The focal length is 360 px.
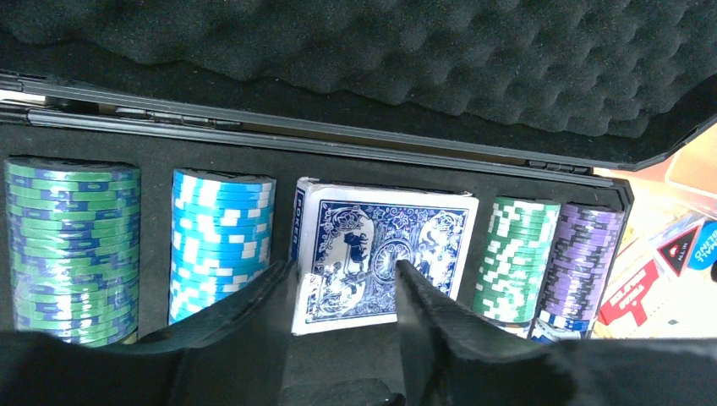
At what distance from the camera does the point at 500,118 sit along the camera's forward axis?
184mm

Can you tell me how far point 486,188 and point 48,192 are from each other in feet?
0.595

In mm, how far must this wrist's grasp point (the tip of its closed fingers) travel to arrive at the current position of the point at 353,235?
20

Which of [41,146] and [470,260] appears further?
[470,260]

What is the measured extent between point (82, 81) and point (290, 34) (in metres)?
0.072

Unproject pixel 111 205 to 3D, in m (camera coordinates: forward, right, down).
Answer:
(0.127, -0.089, 0.000)

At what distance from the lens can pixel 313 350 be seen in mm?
181

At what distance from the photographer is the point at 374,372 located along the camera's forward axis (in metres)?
0.197

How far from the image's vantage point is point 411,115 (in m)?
0.168

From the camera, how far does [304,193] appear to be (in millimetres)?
154

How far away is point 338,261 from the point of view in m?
0.164

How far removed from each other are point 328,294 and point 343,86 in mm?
92

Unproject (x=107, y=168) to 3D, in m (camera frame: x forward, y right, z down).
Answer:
(0.127, -0.090, -0.013)

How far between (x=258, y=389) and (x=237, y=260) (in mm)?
59

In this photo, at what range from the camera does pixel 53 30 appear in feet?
0.390

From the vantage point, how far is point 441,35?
0.146 metres

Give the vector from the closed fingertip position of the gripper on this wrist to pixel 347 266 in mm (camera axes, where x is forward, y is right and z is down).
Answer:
(18, 0, 3)

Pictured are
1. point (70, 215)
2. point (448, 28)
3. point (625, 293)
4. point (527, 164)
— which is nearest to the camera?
point (70, 215)

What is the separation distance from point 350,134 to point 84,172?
0.316 feet

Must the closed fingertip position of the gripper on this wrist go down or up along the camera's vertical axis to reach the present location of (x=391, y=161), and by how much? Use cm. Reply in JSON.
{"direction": "up", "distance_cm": 4.6}

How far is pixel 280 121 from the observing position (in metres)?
0.145

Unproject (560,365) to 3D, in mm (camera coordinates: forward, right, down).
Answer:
(34, 18, 15)

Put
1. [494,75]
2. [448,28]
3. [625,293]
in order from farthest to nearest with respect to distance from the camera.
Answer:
[625,293] → [494,75] → [448,28]

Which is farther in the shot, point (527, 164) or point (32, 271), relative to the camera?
point (527, 164)

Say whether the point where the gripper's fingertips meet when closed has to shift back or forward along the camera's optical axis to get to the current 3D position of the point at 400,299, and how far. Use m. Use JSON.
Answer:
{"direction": "back", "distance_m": 0.019}

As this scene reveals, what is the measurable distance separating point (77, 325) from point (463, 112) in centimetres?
18.3

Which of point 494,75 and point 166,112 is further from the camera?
point 494,75
